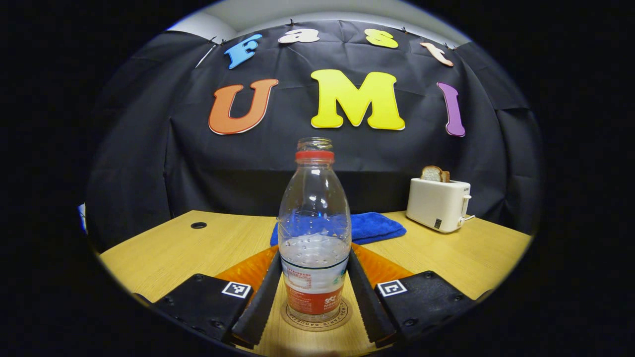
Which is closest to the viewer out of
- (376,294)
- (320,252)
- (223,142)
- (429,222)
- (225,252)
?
(376,294)

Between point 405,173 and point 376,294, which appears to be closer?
point 376,294

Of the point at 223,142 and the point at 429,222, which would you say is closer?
the point at 429,222

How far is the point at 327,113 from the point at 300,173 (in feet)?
1.441

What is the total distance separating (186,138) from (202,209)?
34.4cm

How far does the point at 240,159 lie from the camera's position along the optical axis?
0.471 m

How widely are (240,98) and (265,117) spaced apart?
16.5 centimetres

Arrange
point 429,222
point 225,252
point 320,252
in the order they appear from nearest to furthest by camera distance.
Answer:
1. point 320,252
2. point 225,252
3. point 429,222

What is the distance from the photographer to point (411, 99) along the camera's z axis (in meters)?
0.453

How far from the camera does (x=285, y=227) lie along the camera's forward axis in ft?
0.317

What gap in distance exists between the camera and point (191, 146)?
1.525ft

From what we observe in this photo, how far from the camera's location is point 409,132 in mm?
463

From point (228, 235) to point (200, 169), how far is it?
0.340 meters

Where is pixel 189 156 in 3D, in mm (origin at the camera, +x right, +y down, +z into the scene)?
(-510, -107, 473)

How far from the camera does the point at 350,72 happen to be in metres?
0.454

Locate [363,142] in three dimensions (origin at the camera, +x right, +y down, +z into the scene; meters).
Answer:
(0.149, -0.136, 0.469)

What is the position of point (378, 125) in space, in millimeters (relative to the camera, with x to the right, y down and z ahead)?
(205, -206, 463)

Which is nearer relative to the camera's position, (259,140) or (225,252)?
(225,252)

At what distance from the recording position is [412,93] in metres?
0.452

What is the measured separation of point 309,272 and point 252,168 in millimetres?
448

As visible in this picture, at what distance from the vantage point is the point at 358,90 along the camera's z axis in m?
0.456

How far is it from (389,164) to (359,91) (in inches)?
12.12

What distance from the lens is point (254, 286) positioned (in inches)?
2.61
